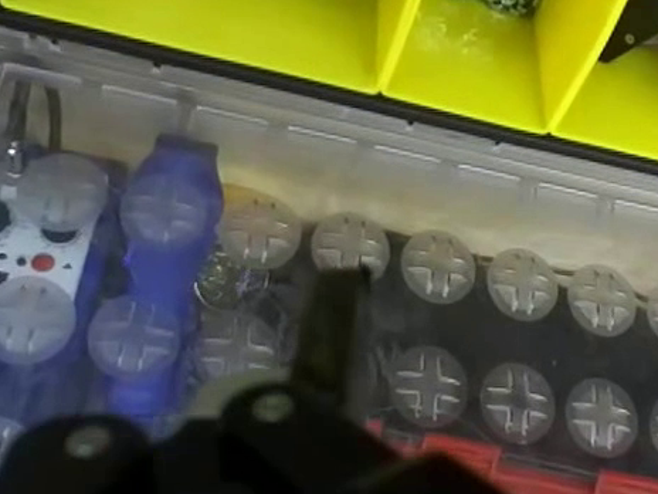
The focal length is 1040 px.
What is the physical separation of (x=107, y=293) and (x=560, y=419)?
0.645 ft

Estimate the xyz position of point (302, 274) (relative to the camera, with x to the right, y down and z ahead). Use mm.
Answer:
(-10, 12, 450)

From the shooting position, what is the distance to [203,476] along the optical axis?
11.4cm

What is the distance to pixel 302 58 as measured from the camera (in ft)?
1.529

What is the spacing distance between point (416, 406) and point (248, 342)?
7.4 centimetres

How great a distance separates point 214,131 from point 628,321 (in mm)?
208

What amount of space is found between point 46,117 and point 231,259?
10.0cm

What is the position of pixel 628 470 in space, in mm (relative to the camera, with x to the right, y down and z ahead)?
(129, 96, 440)

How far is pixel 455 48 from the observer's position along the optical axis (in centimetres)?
49.6

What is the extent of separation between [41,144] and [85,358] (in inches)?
3.82

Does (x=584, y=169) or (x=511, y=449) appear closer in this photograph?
(x=511, y=449)

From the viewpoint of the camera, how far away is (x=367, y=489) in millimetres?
95

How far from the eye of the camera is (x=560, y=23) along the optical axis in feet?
1.583

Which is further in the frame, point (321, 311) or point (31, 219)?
point (31, 219)

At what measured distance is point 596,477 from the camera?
43.6 cm

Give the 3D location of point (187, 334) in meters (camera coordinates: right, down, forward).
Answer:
(-0.055, 0.035, 0.429)

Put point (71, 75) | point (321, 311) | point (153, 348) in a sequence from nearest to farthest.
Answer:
point (321, 311) < point (153, 348) < point (71, 75)

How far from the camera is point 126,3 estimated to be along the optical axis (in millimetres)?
459

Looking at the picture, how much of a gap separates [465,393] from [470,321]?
0.034m

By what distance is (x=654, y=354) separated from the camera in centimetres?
46.9

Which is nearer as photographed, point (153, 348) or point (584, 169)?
point (153, 348)

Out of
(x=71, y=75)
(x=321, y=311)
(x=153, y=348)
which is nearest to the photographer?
(x=321, y=311)

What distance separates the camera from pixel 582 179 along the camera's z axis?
1.590ft
